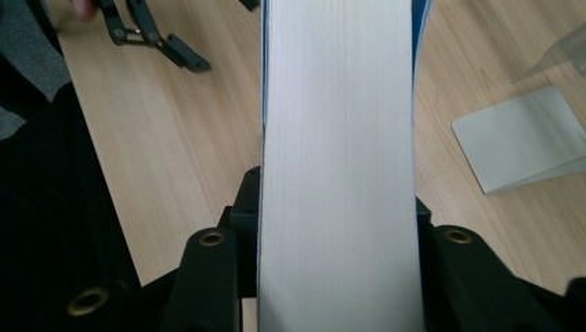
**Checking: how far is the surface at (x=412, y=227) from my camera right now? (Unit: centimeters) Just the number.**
6.8

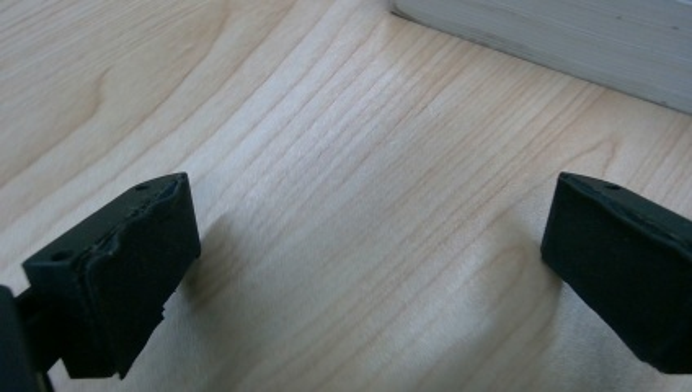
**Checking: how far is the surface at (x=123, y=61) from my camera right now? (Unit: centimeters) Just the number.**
11.9

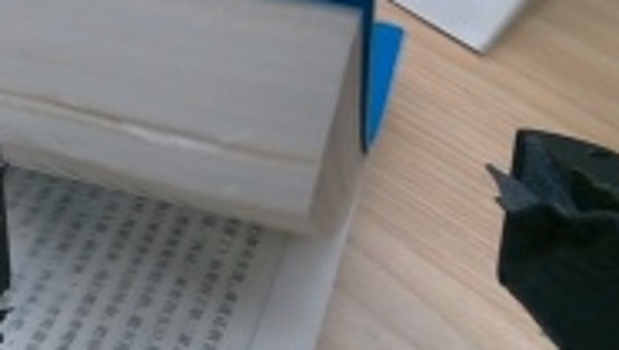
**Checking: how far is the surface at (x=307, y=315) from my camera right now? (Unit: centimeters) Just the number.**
20.0

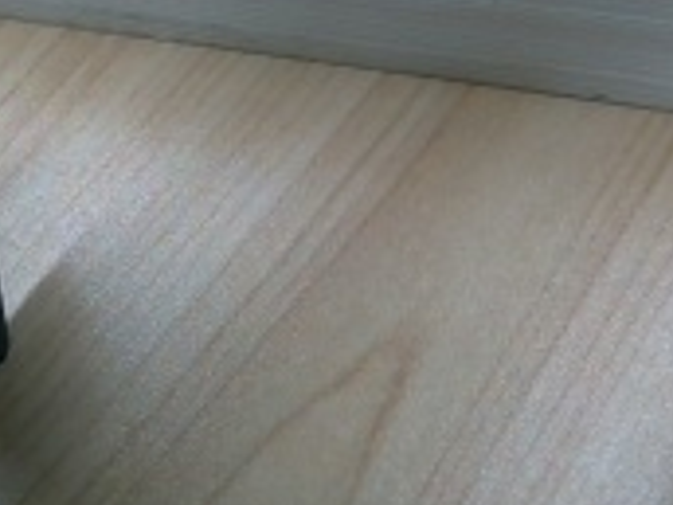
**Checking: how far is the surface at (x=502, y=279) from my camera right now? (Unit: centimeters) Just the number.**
9.9

